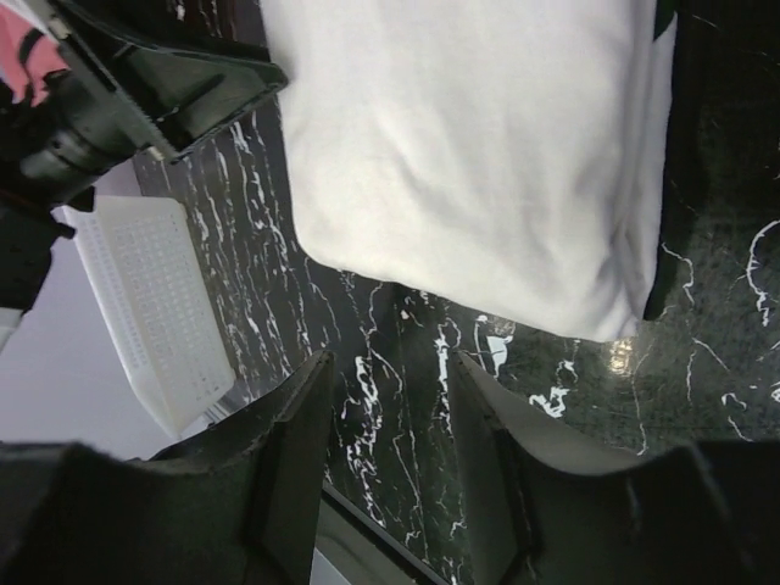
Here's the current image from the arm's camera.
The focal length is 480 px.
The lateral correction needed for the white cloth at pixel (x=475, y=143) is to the right.
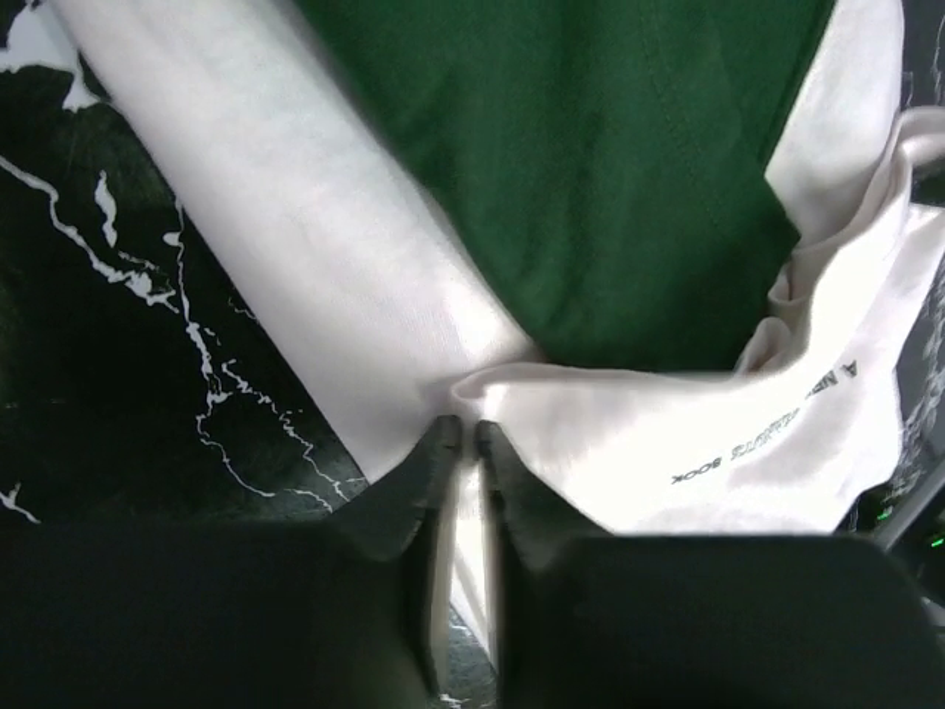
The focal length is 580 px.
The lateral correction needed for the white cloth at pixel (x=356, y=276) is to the left.
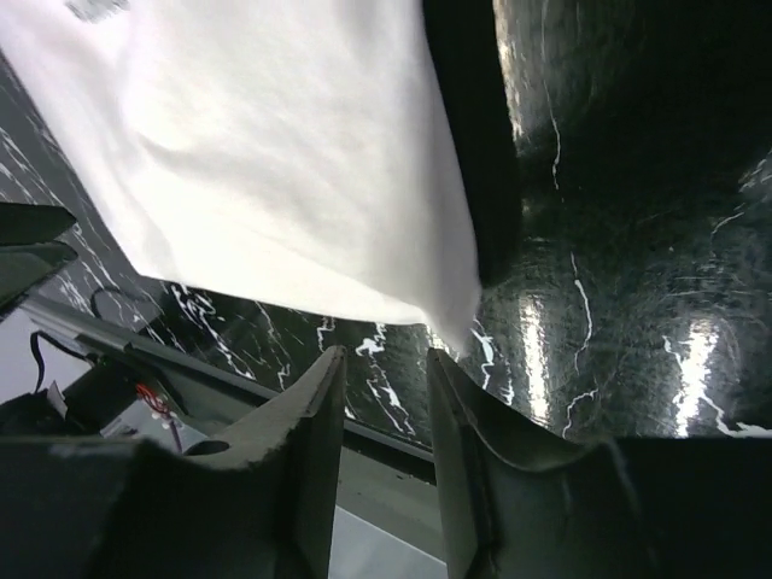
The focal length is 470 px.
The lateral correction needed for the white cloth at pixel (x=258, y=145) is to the left.
